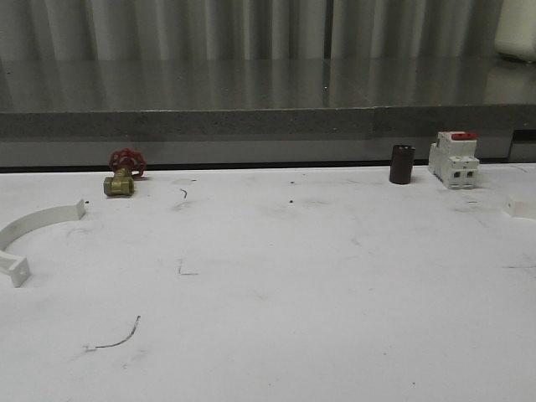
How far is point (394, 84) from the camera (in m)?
1.306
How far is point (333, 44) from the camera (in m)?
1.203
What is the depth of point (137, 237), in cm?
47.0
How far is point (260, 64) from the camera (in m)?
1.280
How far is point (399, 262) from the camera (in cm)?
41.8
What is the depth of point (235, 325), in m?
0.338
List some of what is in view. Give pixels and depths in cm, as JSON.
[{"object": "white half-ring pipe clamp", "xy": [19, 270], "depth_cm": 38.6}, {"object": "grey stone counter slab", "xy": [42, 99], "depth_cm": 128.8}, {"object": "dark brown pipe coupling", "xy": [402, 164], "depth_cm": 57.7}, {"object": "brass valve red handwheel", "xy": [124, 161], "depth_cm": 60.2}, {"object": "white container in background", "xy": [515, 33], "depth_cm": 101.4}]
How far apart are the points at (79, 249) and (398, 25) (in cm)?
116.2
